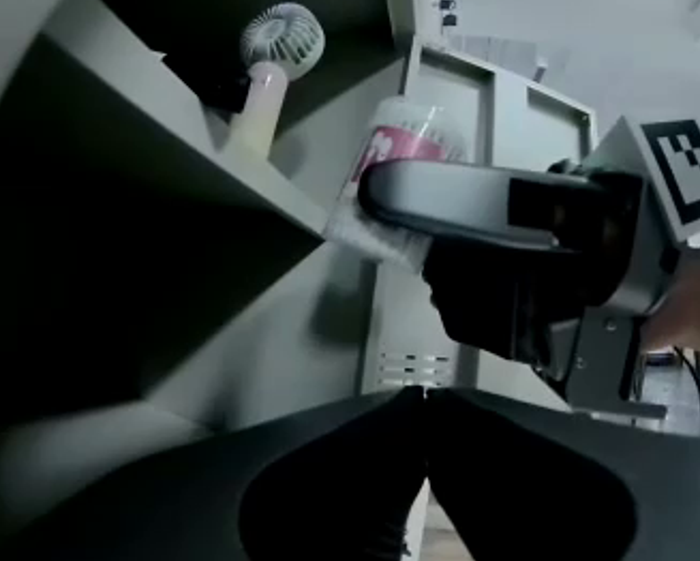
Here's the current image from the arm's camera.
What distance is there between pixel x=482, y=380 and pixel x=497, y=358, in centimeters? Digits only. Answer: 2.3
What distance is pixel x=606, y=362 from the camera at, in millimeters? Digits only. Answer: 118
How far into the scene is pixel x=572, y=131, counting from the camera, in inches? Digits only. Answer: 12.3
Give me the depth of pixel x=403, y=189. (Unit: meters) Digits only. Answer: 0.123
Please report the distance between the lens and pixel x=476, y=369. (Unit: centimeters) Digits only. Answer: 26.4
